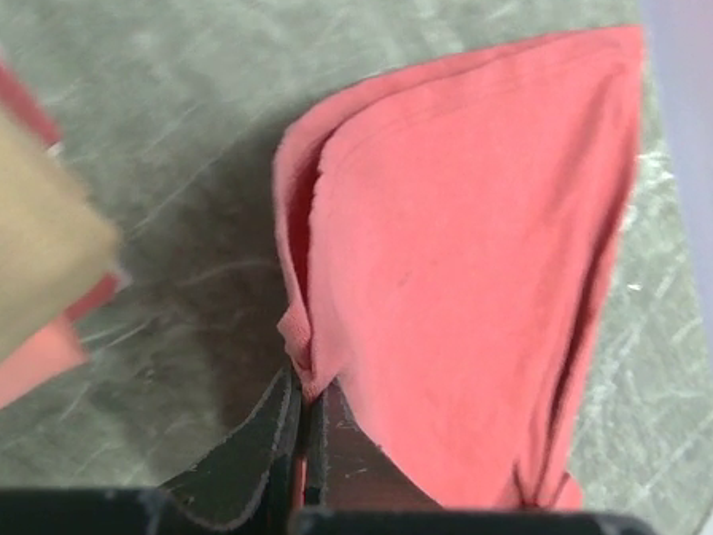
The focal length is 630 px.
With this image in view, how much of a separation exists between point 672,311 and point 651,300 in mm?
48

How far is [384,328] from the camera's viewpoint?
0.297m

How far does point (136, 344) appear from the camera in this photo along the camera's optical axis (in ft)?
0.930

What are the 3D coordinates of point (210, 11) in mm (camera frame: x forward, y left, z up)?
(283, 65, 114)

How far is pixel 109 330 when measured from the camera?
0.902 ft

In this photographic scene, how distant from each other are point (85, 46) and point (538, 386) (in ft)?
1.050

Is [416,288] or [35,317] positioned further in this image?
[416,288]

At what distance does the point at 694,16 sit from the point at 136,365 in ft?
1.478

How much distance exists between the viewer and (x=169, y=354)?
0.294 meters

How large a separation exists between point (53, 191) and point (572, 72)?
1.087ft

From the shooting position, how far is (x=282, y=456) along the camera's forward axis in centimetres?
9.0

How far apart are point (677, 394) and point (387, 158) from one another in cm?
50.8

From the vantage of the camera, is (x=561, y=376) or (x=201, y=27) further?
(x=561, y=376)

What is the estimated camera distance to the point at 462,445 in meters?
0.362

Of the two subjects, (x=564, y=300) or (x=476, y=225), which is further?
(x=564, y=300)

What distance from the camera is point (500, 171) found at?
354 millimetres

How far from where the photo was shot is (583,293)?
0.435 meters

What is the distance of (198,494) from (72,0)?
23.8 cm

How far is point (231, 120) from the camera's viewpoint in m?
0.297

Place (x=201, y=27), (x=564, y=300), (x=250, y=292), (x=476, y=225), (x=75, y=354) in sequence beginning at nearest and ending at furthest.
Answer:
1. (x=75, y=354)
2. (x=201, y=27)
3. (x=250, y=292)
4. (x=476, y=225)
5. (x=564, y=300)

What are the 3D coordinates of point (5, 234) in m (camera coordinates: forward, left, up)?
(0.151, 0.087, 0.008)

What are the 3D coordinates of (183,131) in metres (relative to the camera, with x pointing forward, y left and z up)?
(0.283, 0.078, 0.061)

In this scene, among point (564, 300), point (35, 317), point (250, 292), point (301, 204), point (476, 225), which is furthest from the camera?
point (564, 300)
